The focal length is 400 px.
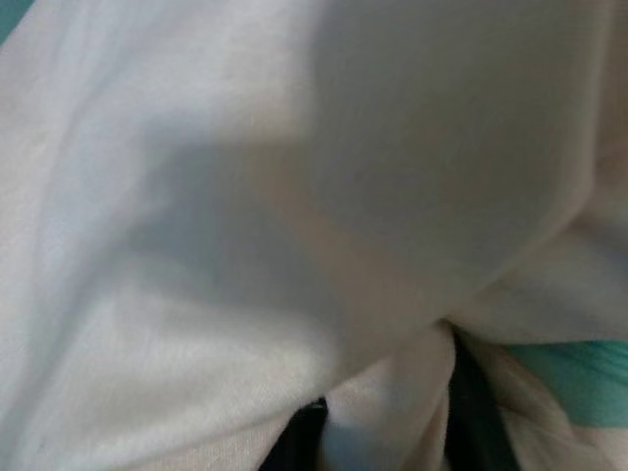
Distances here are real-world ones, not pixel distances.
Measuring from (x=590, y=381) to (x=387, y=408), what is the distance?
0.133 ft

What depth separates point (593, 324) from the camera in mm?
73

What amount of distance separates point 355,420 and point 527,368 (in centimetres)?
3.6

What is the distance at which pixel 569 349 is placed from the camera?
7.4 cm

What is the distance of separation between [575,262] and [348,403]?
1.85 inches

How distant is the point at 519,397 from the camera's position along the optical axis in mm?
75

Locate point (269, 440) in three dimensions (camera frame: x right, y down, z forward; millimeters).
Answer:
(-8, 36, 66)

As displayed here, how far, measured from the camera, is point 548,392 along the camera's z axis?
7.6cm

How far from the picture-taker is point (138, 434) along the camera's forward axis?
65mm

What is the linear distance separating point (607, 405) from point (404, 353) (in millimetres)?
41

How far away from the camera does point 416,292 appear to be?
0.07 meters

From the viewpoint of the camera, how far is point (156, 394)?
0.216 feet

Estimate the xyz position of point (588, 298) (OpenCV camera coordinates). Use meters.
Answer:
(0.049, 0.013, 0.071)

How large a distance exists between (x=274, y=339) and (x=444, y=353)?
0.03 metres

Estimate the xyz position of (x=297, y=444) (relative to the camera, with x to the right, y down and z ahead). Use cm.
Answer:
(-0.3, 3.7, 6.7)

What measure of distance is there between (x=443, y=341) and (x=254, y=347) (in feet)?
0.11

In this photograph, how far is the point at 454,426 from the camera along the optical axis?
0.222 ft

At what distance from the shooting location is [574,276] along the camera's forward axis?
0.231 ft
